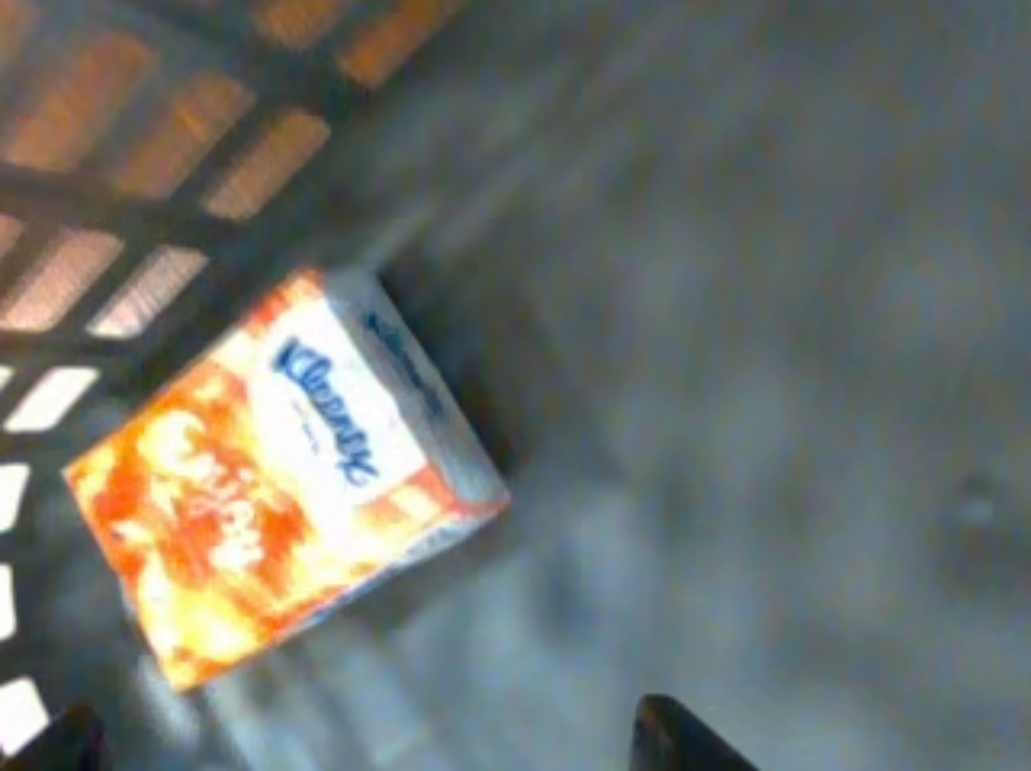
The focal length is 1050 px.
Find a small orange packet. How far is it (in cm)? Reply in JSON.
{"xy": [293, 477], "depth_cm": 18.8}
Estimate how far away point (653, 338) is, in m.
0.185
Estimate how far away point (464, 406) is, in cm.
20.1
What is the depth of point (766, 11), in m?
0.172
